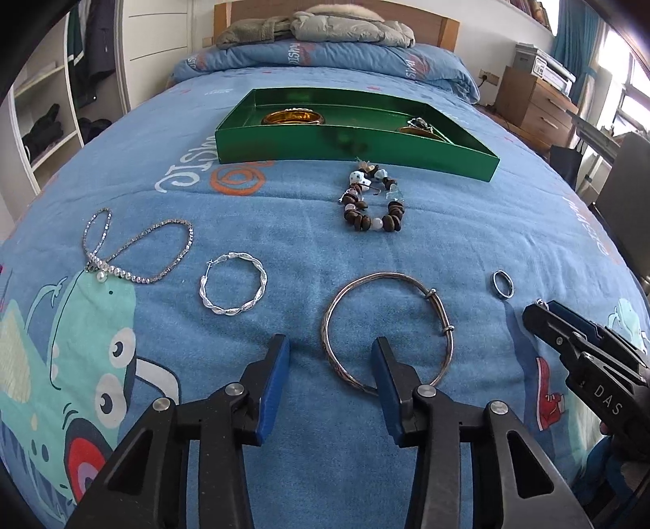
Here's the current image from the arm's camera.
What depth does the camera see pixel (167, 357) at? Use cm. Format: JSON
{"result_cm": 10.5}

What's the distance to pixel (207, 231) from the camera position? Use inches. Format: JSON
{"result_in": 6.0}

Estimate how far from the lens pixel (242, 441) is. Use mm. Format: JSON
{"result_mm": 62}

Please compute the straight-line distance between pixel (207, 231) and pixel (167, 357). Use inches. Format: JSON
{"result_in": 3.4}

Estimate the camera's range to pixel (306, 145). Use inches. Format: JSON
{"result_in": 7.9}

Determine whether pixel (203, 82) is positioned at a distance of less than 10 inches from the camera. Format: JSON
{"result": false}

